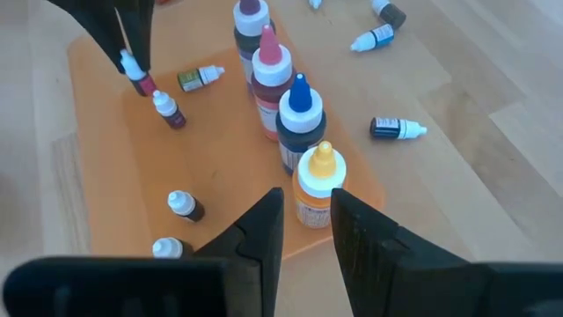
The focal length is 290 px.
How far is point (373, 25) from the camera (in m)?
0.33
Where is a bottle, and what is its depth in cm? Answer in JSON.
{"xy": [302, 117], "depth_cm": 17.6}
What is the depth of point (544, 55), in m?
0.30
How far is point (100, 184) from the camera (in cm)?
27.2
